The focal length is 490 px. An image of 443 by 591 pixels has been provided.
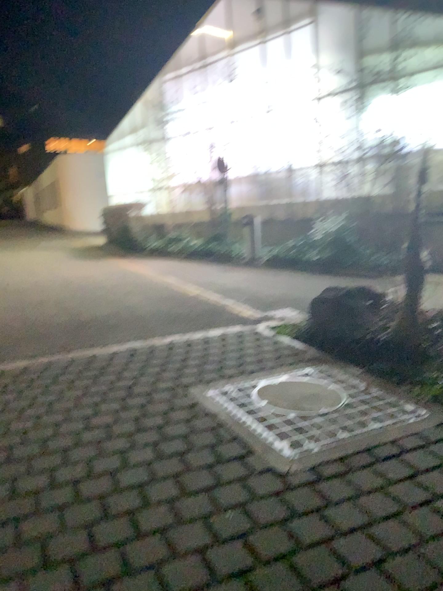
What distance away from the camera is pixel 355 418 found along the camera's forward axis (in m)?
3.29

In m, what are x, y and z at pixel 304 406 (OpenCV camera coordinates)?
(0.59, 0.83, 3.46)

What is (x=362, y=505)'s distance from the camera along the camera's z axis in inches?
93.1

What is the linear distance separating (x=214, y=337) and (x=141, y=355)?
2.50ft

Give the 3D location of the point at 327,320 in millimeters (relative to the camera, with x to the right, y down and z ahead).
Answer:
(1072, 319, 4918)

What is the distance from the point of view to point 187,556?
2033mm

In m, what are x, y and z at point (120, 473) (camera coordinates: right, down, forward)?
(-0.55, 1.01, 2.68)

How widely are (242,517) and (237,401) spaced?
1295mm

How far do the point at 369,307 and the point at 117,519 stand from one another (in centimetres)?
328

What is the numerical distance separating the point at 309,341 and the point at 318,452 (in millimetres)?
2029

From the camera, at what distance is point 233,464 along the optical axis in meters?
2.73

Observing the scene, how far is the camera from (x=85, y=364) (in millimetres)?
4469

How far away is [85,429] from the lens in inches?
127

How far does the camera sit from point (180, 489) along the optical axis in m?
2.51

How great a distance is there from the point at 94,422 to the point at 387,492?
1897mm

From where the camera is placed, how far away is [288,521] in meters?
2.25

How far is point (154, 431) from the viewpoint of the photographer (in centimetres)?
316

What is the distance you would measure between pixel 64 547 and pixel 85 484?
0.45 m
